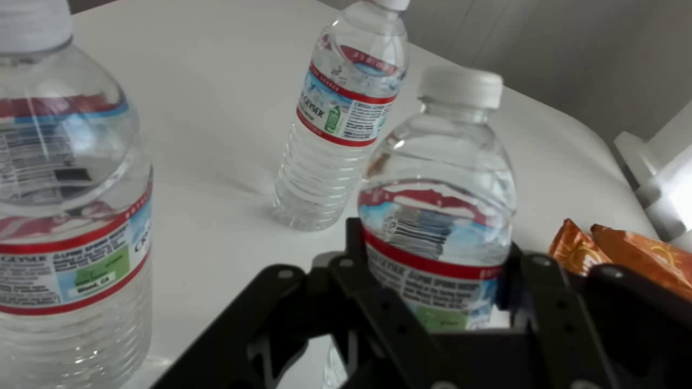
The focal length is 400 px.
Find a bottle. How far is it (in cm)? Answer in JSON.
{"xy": [359, 62], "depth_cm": 23.4}
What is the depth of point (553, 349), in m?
0.080
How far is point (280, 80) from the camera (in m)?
0.497
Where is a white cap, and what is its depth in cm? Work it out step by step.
Pixel: (452, 84)
Endpoints: (458, 103), (463, 67)
Size in the image = √((463 − 458)² + (103 − 67)²) = 36 px
True size ≈ 1.1 cm
Distance from the camera = focal length × true size / size in the image = 400 × 1.1 / 36 = 12.2 cm
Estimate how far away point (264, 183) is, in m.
0.358
